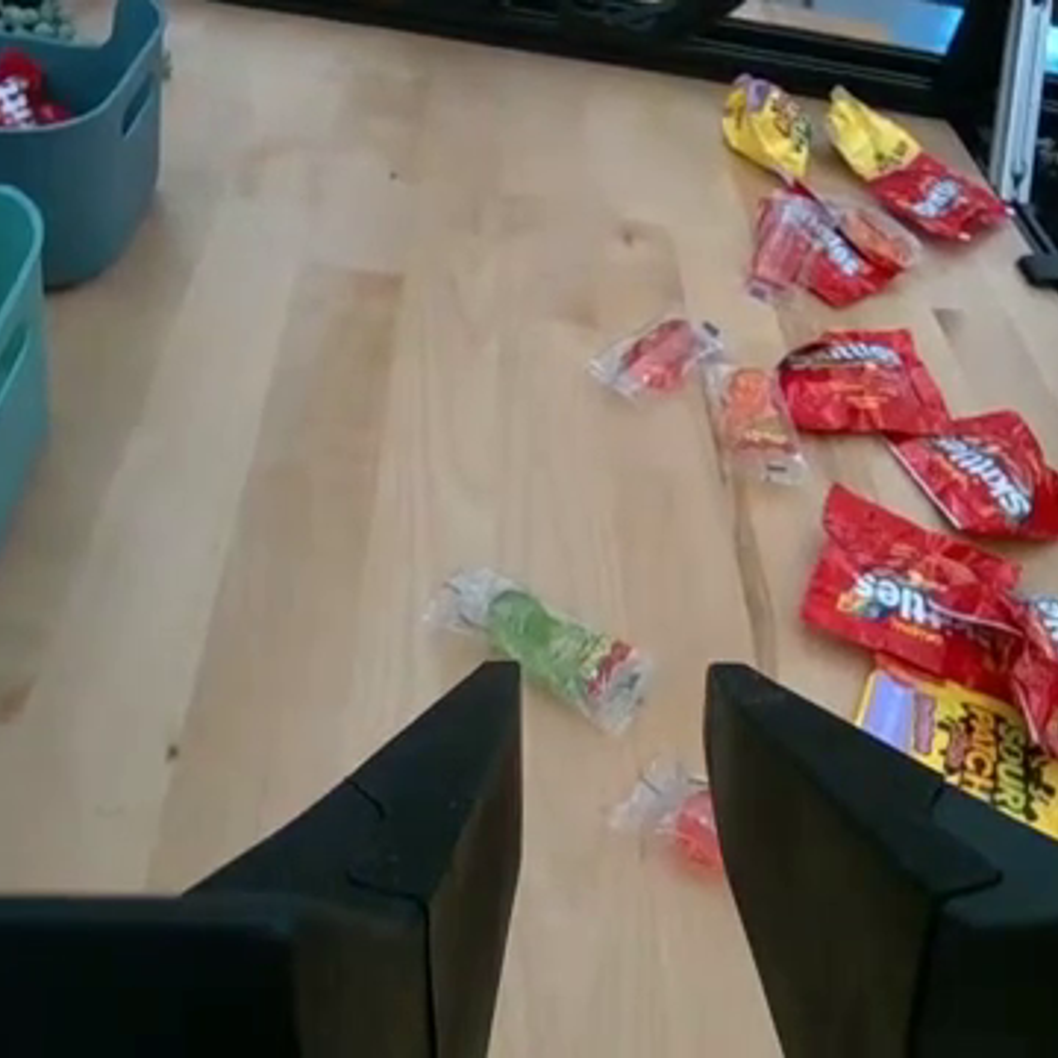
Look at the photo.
Judging by the image, how wide do you think the yellow candy packet at pixel (765,121) is? Tell me briefly.
About 0.060 m.

How far away does the red candy packet at pixel (983,471) sit from the point where this was shot? Tell me briefly.
Looks like 0.406 m.

What's the as-the-crow-flies distance from the red candy packet at pixel (983,471) to the yellow candy packet at pixel (765,121)? Tell me briefly.
My estimate is 0.292 m.

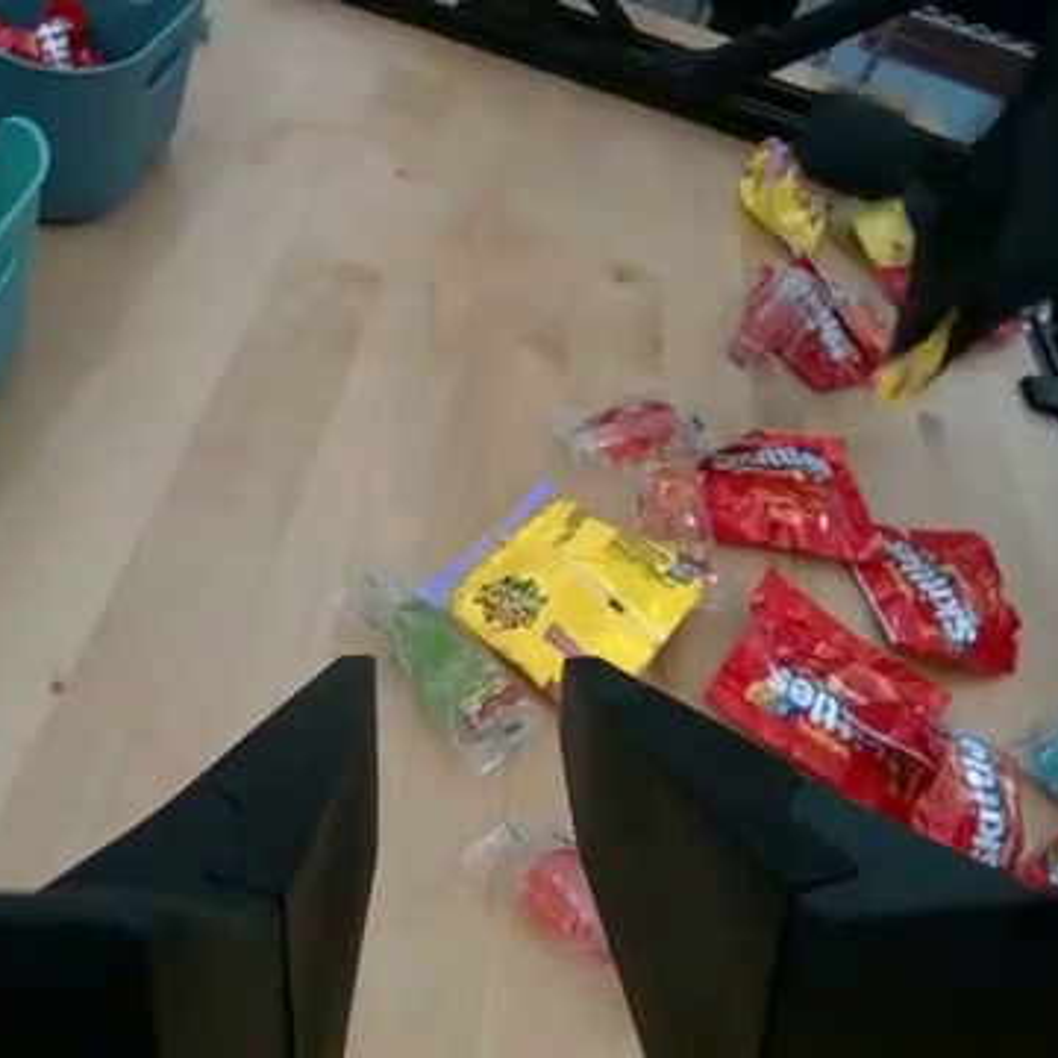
Judging by the image, how wide do you think the red candy packet at pixel (933,574) is? Tell me briefly.
About 0.063 m.

How far away does the red candy packet at pixel (933,574) sit from the point where this was shot? Tell me briefly.
Looks like 0.392 m.

What's the as-the-crow-flies distance from the red candy packet at pixel (933,574) to the yellow candy packet at pixel (568,589)? Tell me briefly.
My estimate is 0.169 m.

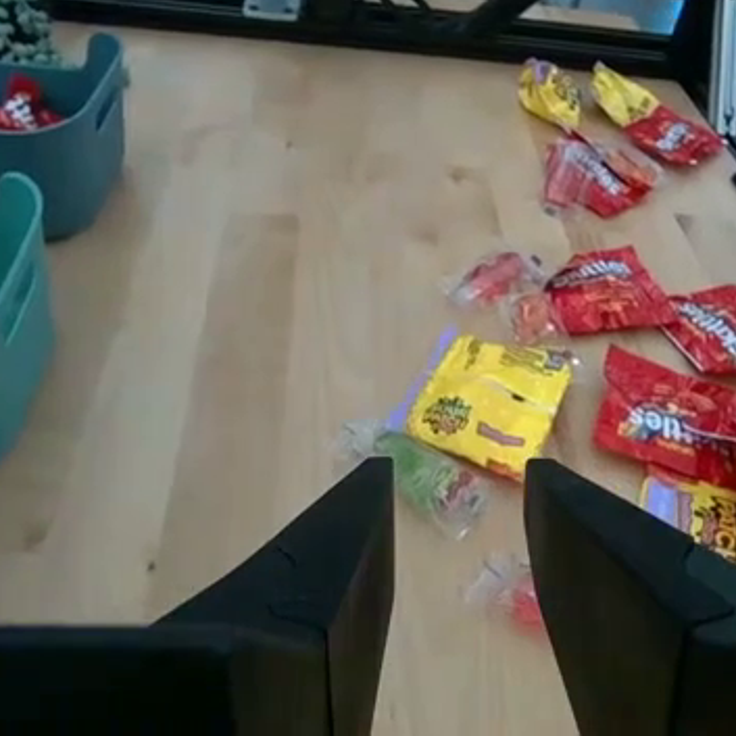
How far away does the yellow candy packet at pixel (478,413) sit from the point where this was shot? Tell me briefly.
Looks like 0.340 m.

